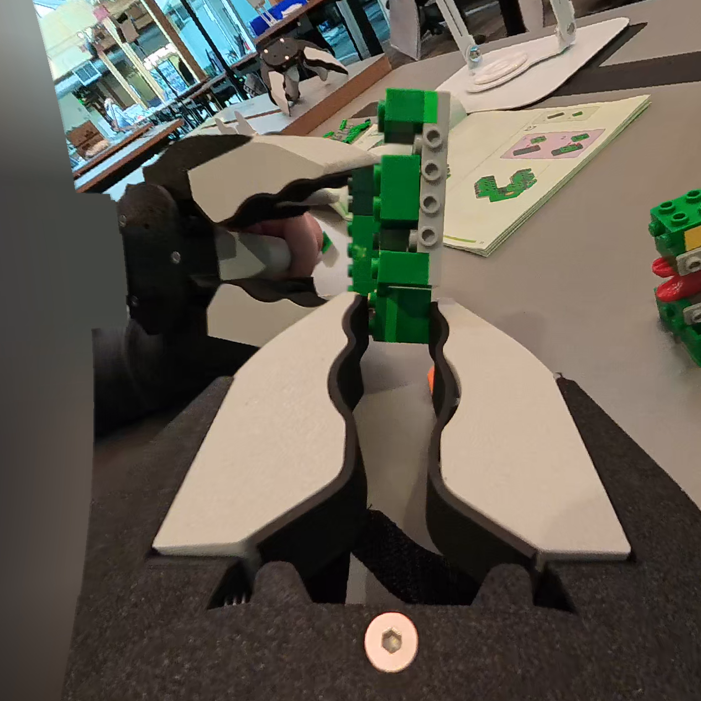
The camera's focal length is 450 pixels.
Prompt: What's the 3D distance the point at column 590, row 419 to the point at column 318, row 286? Tell me briefly.
Response: Roughly 29.7 cm.

Prompt: farther from camera: the point at column 269, row 186 or the point at column 509, row 348? Tell me briefly.
Response: The point at column 269, row 186 is farther.

Prompt: From where this photo was taken, how far away is the point at column 655, row 358? Tell me briefly.
Response: Depth: 16.5 cm.

Prompt: Depth estimate for the point at column 318, row 286, please. Tell me briefly.
Response: 36.1 cm, roughly.

Prompt: How far do you reckon the point at column 301, row 686 is from the point at column 675, row 140? Tell me briefly.
Response: About 32.8 cm, straight-line.

Prompt: Find the distance between the point at column 675, row 140 and the camera. Tell me briefly.
Response: 24.7 cm or so.

Prompt: Depth of the point at column 301, row 686 from the viewer? Tell me briefly.
Response: Maybe 4.8 cm.

